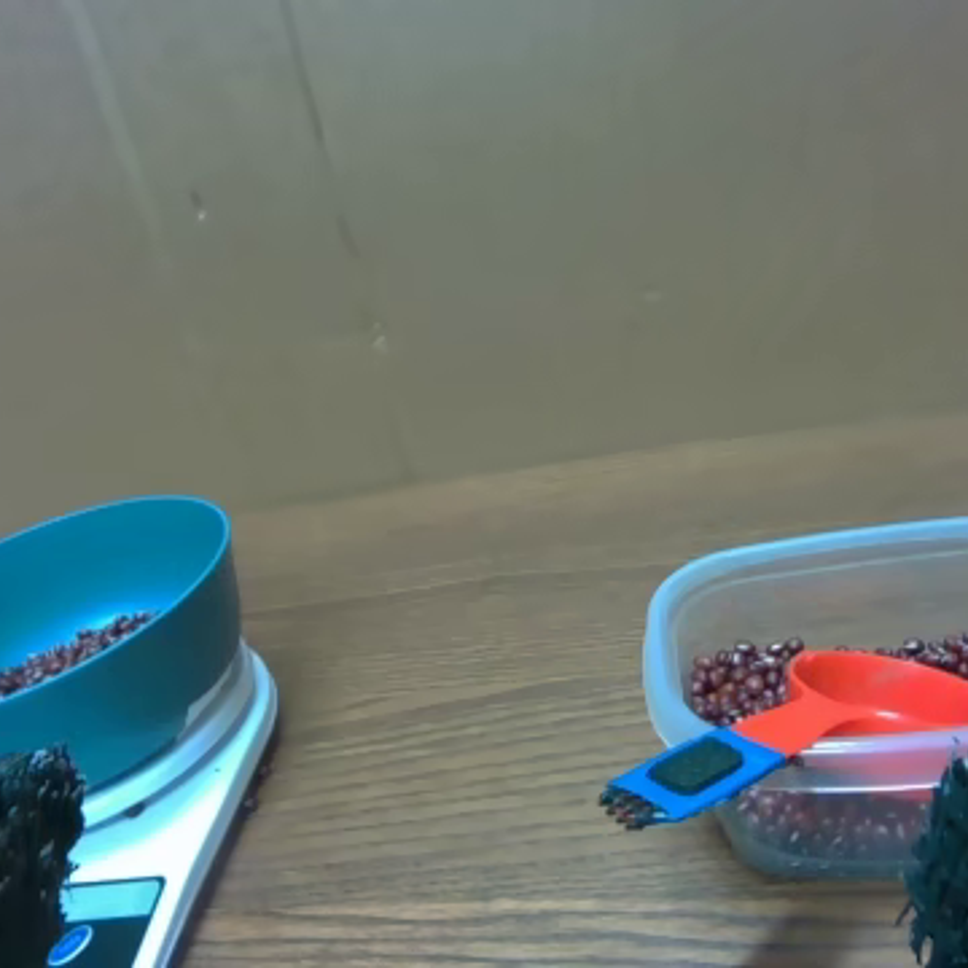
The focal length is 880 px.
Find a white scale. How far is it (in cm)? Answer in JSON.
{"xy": [159, 818], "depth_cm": 34.7}
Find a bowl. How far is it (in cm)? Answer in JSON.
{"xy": [130, 555], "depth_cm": 44.7}
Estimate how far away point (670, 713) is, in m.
0.270
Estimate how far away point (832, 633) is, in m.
0.345
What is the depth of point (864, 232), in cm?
54.5
